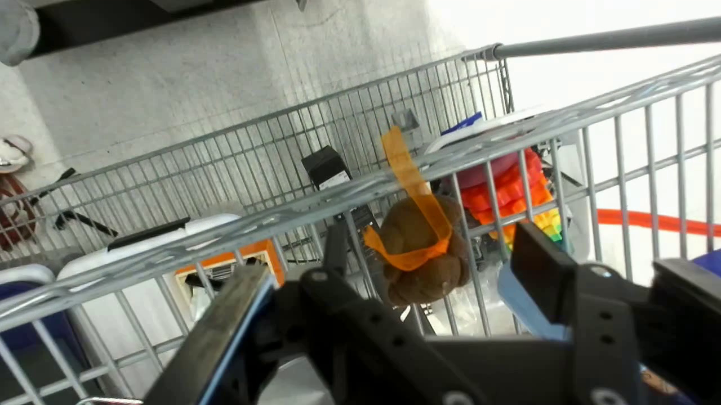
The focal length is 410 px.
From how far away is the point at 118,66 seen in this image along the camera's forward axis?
2.646ft

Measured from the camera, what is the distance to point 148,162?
879mm

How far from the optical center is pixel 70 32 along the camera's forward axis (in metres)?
0.685

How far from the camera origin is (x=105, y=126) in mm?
840

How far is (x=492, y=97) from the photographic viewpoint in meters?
0.883

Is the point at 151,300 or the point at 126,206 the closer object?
the point at 151,300

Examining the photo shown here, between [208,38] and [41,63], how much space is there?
0.995 ft

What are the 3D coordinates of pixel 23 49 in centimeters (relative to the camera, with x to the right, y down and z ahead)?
(-52.3, -23.9, 63.8)

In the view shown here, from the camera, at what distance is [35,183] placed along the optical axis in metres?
0.850

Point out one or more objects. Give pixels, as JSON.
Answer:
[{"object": "doll", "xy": [426, 284]}, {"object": "wire shelf", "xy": [333, 197]}]

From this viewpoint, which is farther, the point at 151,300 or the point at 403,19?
the point at 403,19

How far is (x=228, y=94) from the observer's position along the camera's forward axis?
874mm

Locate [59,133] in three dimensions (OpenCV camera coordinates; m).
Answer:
(-0.602, -0.140, 0.823)

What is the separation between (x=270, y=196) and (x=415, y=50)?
45.8cm

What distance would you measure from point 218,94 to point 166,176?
208 mm

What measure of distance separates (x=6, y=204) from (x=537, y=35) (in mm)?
1196

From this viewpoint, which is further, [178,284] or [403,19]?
[403,19]

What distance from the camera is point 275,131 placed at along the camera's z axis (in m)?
0.897
